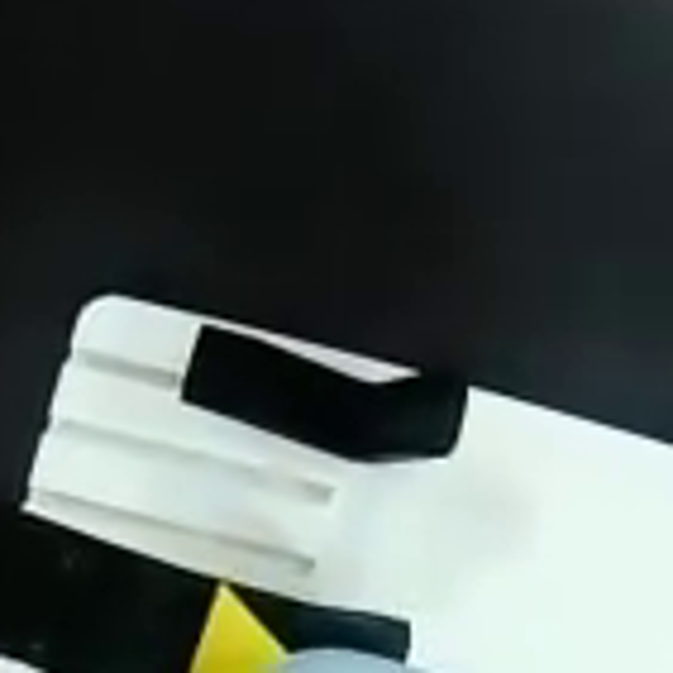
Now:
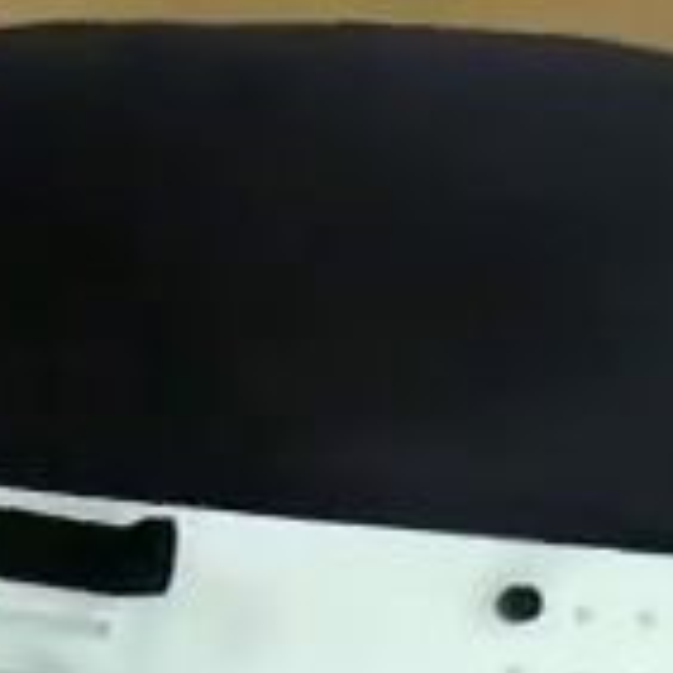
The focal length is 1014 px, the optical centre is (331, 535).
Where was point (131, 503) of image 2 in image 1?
[371, 360]
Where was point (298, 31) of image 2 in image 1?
out of view
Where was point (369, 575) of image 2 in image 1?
[611, 479]
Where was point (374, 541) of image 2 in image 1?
[619, 445]
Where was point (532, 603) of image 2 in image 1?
out of view
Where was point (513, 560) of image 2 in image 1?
out of view
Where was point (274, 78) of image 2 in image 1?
out of view
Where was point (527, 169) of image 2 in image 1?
out of view
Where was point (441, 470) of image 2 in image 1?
out of view
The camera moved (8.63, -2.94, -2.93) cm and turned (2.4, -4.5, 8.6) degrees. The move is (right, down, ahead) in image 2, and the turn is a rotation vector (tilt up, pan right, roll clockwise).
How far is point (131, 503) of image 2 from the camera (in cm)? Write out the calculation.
Same point in image 1: (371, 360)
Lens distortion: small
With the camera's turn undone = (371, 360) rotated by (-2.4, 4.5, -8.6) degrees = (427, 393)
Shift in x = 427 - 131 = 296 px
Pixels from centre = 427 - 331 = 96 px
Depth = (focal length * move right - pixels from centre * move ahead) / shift = (1014 * 8.63 - 96 * (-2.93)) / 296 = (8750.82 - (-281.28)) / 296 = 9032.1 / 296 = 30.5 cm
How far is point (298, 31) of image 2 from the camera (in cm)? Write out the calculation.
Same point in image 1: out of view, so can't triangulate
Depth ≈ 33.7 cm
